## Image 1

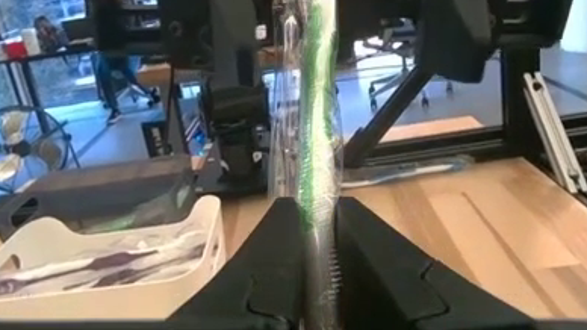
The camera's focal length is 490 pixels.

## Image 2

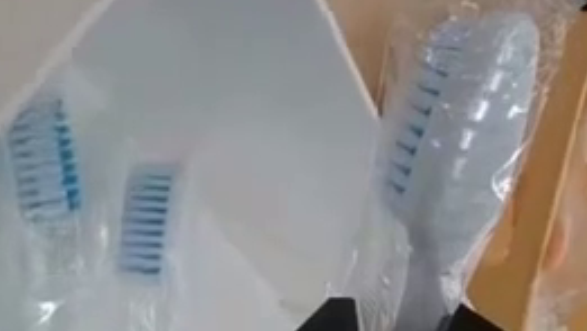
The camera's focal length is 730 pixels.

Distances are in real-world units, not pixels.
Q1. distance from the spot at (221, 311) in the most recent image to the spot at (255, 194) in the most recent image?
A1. About 5.4 cm apart.

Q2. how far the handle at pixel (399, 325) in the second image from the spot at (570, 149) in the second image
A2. Straight line: 16.8 cm.

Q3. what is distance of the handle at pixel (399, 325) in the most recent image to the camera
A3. Its depth is about 9.8 cm.

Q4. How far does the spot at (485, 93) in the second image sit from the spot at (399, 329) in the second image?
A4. Approximately 3.4 cm.

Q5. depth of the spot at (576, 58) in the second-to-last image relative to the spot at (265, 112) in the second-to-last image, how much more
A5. My estimate is 318.0 cm.

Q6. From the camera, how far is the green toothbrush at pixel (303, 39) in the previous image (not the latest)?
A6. The green toothbrush at pixel (303, 39) in the previous image (not the latest) sits about 10.8 cm away.

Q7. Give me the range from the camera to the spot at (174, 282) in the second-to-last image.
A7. The spot at (174, 282) in the second-to-last image sits about 35.0 cm away.

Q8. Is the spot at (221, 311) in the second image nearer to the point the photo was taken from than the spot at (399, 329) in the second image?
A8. no

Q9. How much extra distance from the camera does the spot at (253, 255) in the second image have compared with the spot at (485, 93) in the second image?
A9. Estimated 12.0 cm.

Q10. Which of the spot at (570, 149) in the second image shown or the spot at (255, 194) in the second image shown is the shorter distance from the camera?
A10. The closer one is the spot at (255, 194) in the second image shown.

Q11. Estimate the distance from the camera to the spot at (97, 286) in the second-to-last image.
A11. I'd estimate 37.7 cm.

